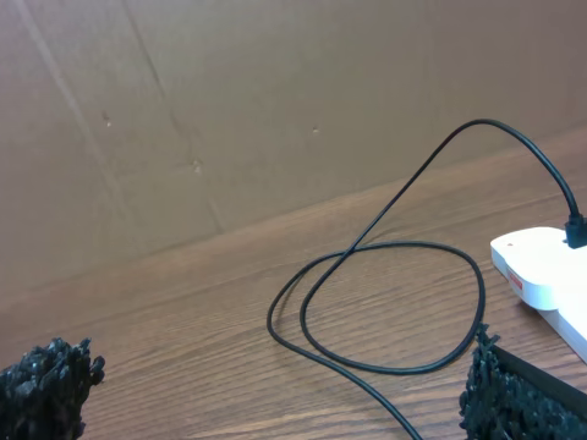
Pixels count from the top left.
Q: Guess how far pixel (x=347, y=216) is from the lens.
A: Looks like 574 mm.
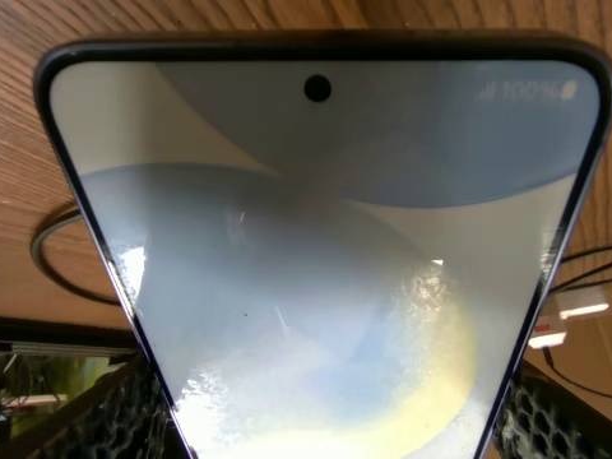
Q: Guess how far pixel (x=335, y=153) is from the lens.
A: Looks like 60 mm.
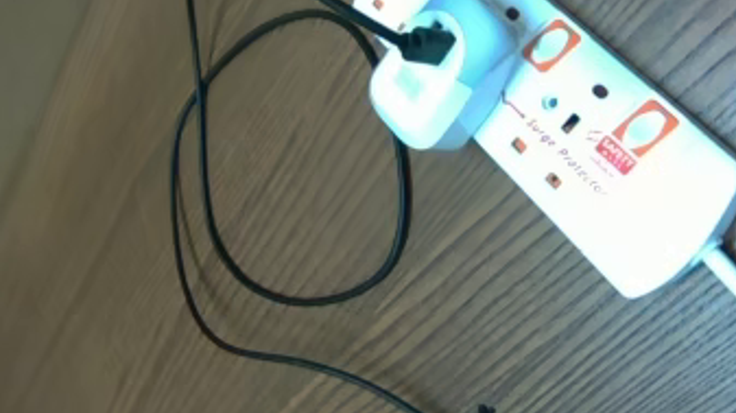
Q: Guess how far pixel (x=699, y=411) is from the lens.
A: Looks like 306 mm.
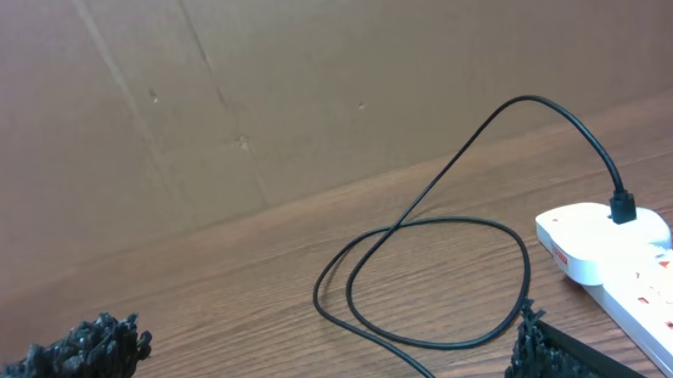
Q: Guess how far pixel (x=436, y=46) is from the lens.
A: Looks like 564 mm.
